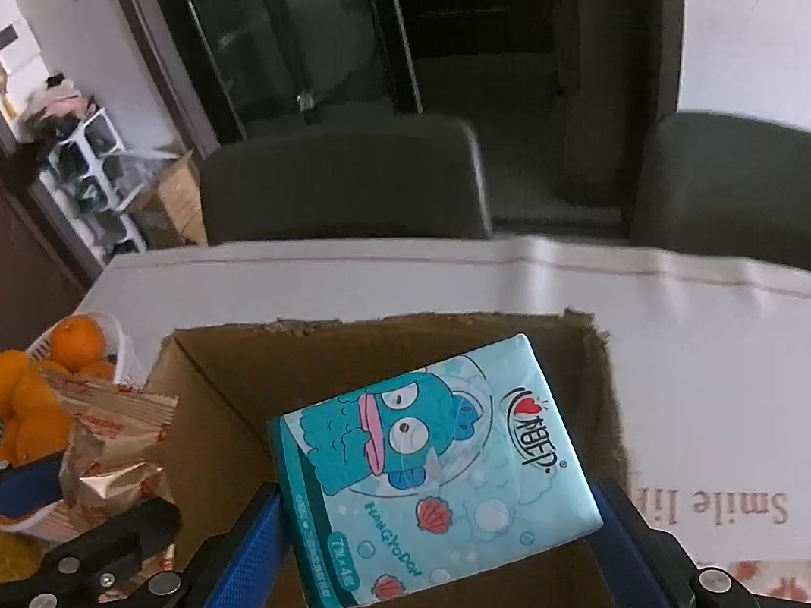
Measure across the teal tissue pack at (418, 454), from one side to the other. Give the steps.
True span ≈ 5.0 cm
Edges: (392, 377), (461, 580)
Span in the image = √((461 − 392)² + (580 − 377)²) = 214 px
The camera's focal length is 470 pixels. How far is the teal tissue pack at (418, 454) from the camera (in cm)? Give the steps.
Depth = focal length × true span ÷ span in the image = 470 × 5.0 ÷ 214 = 11.0 cm
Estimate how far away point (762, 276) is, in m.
0.38
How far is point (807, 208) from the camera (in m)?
0.38
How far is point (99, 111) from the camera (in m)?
1.19
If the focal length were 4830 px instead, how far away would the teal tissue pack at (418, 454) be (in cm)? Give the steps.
Depth = focal length × true span ÷ span in the image = 4830 × 5.0 ÷ 214 = 112.9 cm
